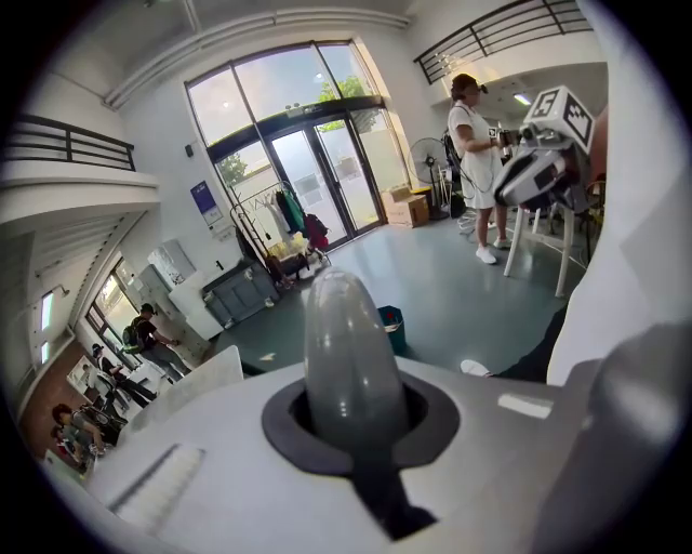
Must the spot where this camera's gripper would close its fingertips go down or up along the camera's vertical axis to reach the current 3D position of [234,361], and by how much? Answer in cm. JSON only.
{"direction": "down", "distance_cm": 22.7}

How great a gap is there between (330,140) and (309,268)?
215.5cm

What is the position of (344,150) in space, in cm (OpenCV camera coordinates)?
(-5.4, -209.8, 234.8)

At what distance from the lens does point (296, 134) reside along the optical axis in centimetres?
201.7

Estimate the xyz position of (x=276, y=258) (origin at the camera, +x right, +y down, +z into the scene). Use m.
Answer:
(-1.053, -0.258, 2.283)

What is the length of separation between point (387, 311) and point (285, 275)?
1.805 meters

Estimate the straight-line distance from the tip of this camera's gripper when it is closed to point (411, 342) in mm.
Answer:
1014

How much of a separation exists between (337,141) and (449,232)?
7.447 ft

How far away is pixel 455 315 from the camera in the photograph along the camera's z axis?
38.47 inches

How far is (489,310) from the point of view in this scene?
0.879m

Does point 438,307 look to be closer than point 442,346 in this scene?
No

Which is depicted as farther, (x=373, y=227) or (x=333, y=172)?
(x=373, y=227)

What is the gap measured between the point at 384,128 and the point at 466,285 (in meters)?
3.104

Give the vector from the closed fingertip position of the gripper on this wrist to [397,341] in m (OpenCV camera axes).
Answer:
(0.282, 0.331, 0.778)

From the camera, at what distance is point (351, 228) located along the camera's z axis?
2.833 metres

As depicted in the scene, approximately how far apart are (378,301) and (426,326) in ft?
1.549

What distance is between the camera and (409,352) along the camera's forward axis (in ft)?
3.000

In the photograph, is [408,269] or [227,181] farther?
[227,181]

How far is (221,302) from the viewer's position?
1846 mm

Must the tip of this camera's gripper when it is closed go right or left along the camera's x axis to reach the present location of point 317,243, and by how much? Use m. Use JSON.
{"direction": "left", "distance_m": 0.457}

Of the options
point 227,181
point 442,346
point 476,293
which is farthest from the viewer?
point 227,181

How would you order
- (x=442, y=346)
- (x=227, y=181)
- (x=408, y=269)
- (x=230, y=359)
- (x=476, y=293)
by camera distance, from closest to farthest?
(x=230, y=359) → (x=442, y=346) → (x=476, y=293) → (x=408, y=269) → (x=227, y=181)

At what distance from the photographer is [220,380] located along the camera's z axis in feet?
1.238

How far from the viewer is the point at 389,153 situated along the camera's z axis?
2.586 metres

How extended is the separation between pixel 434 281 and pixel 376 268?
67.8 cm

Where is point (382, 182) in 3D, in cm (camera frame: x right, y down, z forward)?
(64.0, -172.4, 273.7)

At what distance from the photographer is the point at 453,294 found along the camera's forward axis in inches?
44.22
